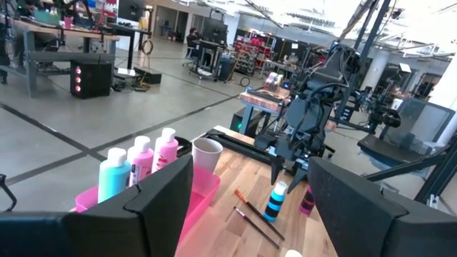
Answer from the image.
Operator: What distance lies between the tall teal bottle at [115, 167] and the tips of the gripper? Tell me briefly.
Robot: Around 34.2 centimeters to the tall teal bottle at [115, 167].
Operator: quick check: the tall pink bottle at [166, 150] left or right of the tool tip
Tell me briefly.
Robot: Left, as far as I can tell.
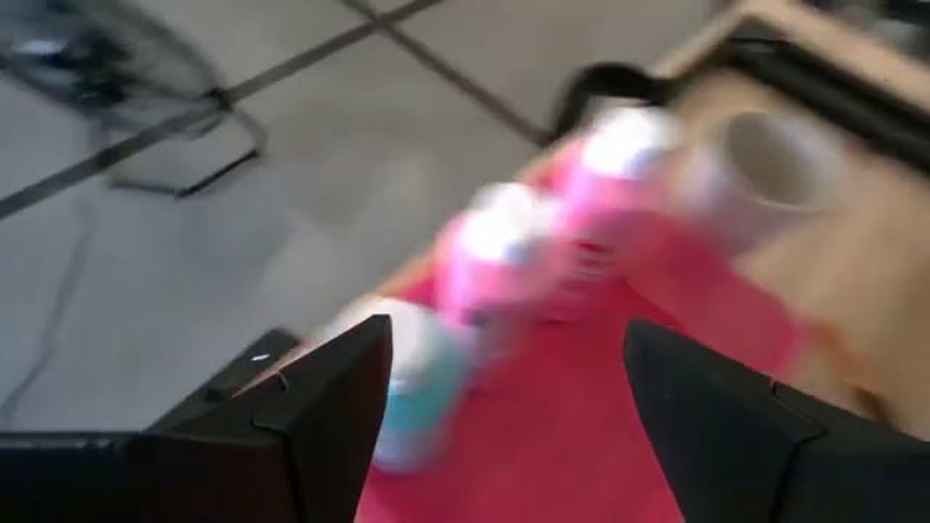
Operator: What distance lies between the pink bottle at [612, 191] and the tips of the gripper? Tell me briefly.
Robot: Around 13.5 centimeters to the pink bottle at [612, 191].
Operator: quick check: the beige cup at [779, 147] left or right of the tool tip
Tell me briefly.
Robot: Right, as far as I can tell.
